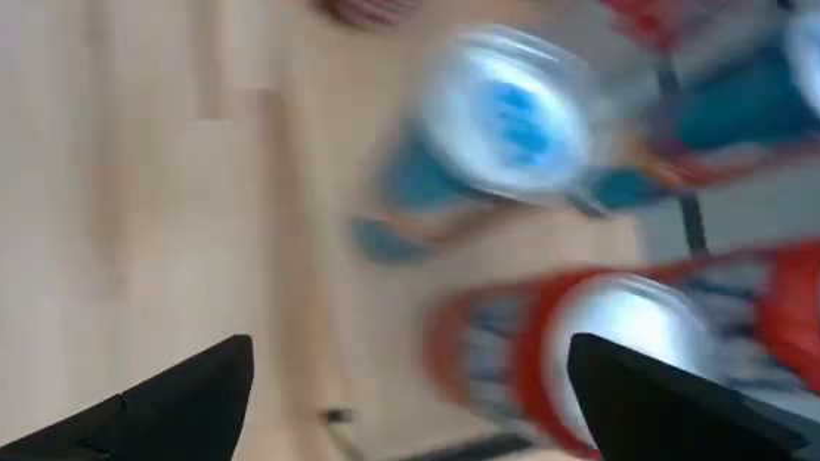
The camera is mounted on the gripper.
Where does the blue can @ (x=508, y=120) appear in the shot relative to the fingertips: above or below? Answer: above
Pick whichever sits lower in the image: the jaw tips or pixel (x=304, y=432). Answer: pixel (x=304, y=432)
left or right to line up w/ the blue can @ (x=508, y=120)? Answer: right
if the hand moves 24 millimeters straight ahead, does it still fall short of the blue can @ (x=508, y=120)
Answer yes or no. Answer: yes
